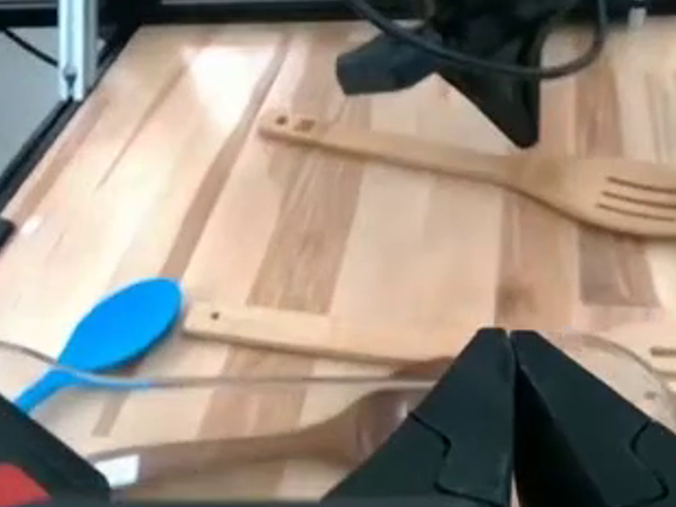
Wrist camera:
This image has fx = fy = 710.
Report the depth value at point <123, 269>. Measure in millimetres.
It's about 430 millimetres away.
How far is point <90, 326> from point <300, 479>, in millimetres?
They're about 147 millimetres apart.
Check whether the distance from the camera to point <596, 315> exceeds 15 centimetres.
Yep
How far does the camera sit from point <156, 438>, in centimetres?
34.8 centimetres from the camera.
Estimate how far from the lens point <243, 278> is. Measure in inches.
Approximately 16.1 inches.
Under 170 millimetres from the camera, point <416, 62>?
Nope
